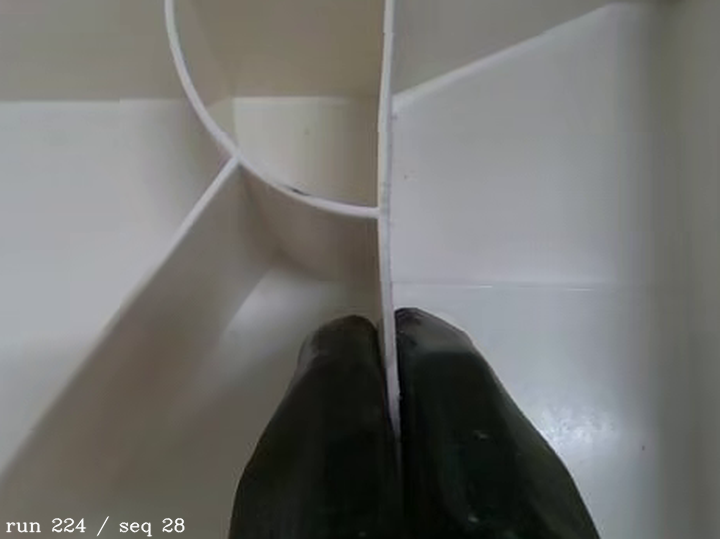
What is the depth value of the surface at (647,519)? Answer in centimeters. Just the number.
9.8

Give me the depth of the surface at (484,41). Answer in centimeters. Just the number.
11.8

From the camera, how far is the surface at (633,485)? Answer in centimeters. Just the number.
9.9

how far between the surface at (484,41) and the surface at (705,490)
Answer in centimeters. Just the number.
8.3

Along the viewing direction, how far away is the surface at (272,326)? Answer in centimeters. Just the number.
11.4

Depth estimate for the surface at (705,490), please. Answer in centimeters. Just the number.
9.7

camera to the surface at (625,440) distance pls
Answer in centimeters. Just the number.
10.2

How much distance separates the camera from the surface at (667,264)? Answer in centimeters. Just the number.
11.2

